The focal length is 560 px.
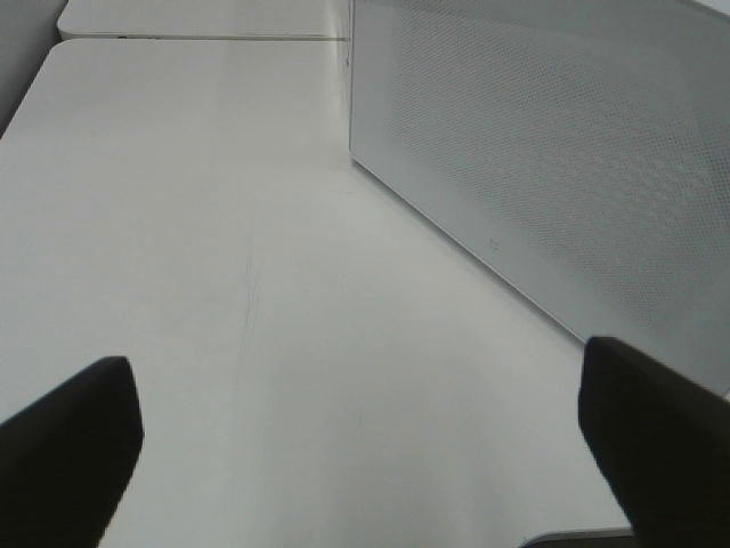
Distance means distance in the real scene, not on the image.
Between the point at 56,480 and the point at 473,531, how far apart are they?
0.305 metres

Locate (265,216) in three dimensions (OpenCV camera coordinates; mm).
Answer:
(-88, -30, 508)

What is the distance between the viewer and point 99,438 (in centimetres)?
10.4

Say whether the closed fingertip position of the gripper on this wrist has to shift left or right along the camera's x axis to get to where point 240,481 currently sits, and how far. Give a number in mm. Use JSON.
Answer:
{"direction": "left", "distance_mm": 77}

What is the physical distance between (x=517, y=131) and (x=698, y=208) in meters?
0.119

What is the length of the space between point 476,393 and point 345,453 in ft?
0.335

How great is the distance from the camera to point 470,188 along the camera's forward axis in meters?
0.436

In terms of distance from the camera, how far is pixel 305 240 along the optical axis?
0.490 meters

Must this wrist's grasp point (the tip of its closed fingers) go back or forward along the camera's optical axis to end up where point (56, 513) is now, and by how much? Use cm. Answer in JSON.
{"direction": "back", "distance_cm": 3.0}

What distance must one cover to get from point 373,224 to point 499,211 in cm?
12.5

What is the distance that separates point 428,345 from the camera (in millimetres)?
424

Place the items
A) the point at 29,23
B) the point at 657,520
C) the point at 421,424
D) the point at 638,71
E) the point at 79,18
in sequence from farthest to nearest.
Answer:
the point at 79,18 > the point at 29,23 > the point at 421,424 > the point at 638,71 > the point at 657,520

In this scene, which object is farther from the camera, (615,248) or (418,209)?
(418,209)

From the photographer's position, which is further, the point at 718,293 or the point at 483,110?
the point at 483,110

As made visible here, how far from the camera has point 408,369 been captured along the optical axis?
411 mm

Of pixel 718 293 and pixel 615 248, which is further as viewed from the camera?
pixel 615 248

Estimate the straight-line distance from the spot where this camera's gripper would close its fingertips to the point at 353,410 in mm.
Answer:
279

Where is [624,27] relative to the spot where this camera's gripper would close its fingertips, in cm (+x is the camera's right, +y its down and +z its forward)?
(13.2, -14.3, 16.5)

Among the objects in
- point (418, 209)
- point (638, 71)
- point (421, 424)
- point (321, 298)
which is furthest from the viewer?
point (418, 209)

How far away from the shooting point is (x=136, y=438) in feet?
0.391

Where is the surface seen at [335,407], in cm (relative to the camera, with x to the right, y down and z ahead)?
(-1.9, 10.9, 38.9)

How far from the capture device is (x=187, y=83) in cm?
64.0

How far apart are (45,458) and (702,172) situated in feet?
1.002

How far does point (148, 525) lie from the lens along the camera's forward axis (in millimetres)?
336

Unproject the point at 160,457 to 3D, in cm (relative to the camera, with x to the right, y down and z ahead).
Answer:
(-13.0, 13.3, 36.3)

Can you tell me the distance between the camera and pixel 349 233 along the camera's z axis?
498 mm

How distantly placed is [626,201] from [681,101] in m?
0.068
